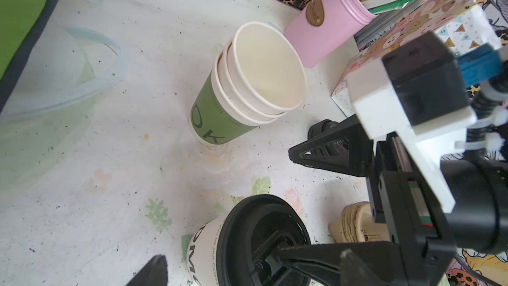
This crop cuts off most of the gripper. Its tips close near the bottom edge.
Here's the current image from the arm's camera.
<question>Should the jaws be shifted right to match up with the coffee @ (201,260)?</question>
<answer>no</answer>
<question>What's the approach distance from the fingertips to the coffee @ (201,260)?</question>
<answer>around 7.8 cm</answer>
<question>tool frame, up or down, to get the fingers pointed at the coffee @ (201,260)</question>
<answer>down</answer>
